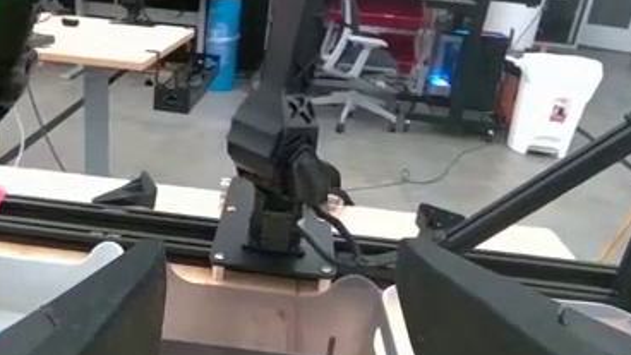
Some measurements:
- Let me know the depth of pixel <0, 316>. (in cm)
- 43.9 centimetres
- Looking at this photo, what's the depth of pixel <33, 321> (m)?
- 0.067 metres
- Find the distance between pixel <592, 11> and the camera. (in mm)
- 4950 millimetres
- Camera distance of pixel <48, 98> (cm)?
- 330.3 centimetres
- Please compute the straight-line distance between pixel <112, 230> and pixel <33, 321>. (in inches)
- 21.6 inches
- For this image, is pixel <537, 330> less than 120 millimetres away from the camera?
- yes
